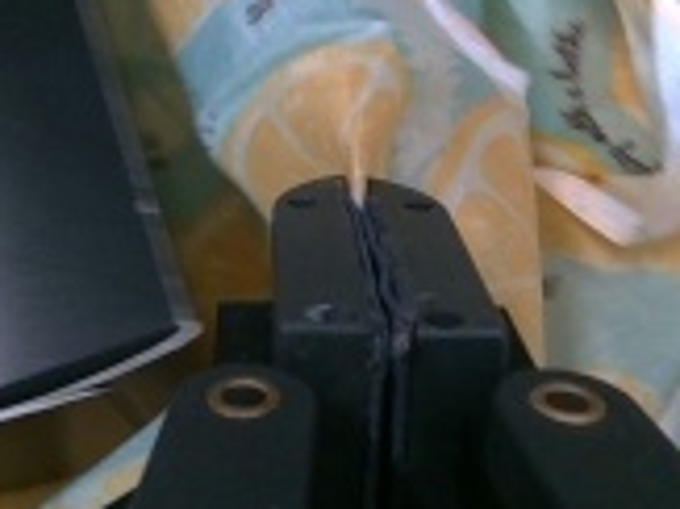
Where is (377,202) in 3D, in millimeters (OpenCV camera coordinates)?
(4, -6, 100)

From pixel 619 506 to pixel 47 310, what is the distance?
8.1 cm

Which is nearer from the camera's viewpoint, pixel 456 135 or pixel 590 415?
pixel 590 415

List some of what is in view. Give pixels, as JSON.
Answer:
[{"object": "shiny clear ribbon", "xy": [669, 77]}]

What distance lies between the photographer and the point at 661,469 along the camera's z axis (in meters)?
0.066

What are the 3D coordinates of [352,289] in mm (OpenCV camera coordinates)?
(1, 3, 83)

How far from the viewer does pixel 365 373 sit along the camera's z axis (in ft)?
0.256

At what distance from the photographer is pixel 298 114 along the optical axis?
0.401ft

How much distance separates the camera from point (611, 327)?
0.167 m

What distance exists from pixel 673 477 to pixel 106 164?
0.087m

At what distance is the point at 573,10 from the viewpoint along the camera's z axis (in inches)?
7.16

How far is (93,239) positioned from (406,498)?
0.061 meters

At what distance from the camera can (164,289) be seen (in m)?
0.120

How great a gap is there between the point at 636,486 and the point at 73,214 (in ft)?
0.276

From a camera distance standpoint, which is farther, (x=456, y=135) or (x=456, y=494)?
(x=456, y=135)

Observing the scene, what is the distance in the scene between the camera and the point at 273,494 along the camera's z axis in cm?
6.2

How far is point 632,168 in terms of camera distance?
17.1 centimetres
